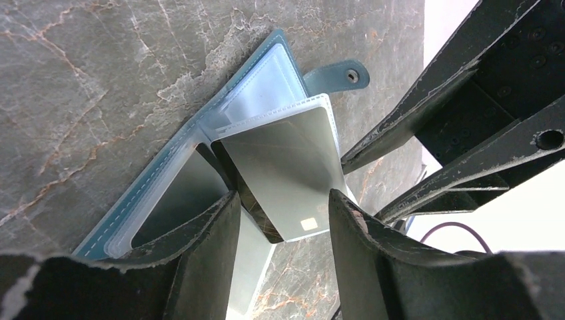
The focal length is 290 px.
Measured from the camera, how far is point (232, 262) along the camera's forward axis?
0.415 feet

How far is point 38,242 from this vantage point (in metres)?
0.095

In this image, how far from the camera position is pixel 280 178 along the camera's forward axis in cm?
14.3

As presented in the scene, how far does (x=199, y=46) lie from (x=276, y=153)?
0.064 m

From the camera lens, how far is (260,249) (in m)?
0.182

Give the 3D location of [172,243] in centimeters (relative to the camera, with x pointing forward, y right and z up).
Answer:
(8.2, -3.3, -2.4)

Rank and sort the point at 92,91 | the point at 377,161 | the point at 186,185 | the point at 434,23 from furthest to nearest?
the point at 434,23
the point at 377,161
the point at 186,185
the point at 92,91

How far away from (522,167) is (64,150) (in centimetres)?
20.5

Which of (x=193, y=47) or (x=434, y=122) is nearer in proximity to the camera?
(x=193, y=47)

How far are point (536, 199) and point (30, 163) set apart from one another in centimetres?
70.8

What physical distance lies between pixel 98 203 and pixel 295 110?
84 mm

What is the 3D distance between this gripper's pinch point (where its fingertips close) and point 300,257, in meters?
0.101

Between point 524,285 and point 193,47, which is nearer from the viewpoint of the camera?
point 524,285

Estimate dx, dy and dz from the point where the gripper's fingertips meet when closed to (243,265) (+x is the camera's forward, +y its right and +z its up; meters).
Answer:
(0.022, -0.024, -0.043)

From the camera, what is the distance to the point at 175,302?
0.063 meters

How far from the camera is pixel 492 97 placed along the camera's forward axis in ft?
0.500

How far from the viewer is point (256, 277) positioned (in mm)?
182

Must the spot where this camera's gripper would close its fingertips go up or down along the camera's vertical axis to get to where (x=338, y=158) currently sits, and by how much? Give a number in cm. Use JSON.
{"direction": "up", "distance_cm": 2.0}

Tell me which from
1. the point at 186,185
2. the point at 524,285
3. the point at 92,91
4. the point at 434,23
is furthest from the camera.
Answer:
the point at 434,23

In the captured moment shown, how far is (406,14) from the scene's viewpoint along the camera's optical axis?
0.408 metres

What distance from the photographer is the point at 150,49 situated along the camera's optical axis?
11.9cm

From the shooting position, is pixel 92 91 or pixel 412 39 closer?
pixel 92 91

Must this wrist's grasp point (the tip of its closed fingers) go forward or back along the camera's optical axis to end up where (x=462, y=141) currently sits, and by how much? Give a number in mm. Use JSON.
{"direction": "forward", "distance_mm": 21}

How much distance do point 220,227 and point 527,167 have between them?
156mm

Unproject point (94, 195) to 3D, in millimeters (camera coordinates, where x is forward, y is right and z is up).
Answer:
(107, -72, -13)

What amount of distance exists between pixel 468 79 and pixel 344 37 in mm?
134

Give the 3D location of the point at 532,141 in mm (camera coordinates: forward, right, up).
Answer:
(122, 105, 8)
